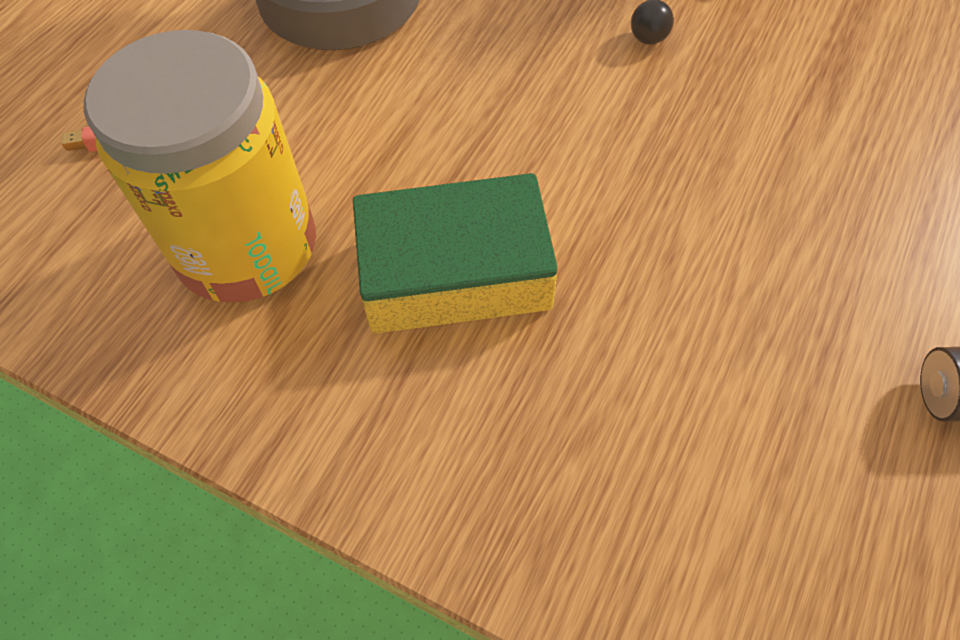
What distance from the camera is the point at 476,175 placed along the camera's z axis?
0.435 meters

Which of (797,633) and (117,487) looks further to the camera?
(117,487)

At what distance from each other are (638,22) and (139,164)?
0.300 metres

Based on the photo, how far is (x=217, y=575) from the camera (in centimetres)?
115.2

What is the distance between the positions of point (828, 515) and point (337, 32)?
1.218ft

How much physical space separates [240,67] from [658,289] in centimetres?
22.0

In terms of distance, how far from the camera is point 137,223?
1.389 ft

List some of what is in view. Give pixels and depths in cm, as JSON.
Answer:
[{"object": "sponge", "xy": [454, 253], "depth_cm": 36.4}, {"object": "ball", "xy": [652, 22], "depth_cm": 46.2}]

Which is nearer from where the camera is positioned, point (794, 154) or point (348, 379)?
point (348, 379)

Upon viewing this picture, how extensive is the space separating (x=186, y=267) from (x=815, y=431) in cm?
29.8

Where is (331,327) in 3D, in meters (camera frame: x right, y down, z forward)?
(-0.073, 0.004, 0.389)

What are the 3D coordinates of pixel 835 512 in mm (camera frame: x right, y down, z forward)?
(153, 83, 338)

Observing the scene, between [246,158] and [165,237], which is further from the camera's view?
[165,237]

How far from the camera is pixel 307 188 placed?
0.433 metres

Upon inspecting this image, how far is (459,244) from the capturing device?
0.367m

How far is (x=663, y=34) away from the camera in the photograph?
0.468 metres

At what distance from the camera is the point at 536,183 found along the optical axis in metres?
0.384

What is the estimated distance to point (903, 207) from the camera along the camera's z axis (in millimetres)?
418
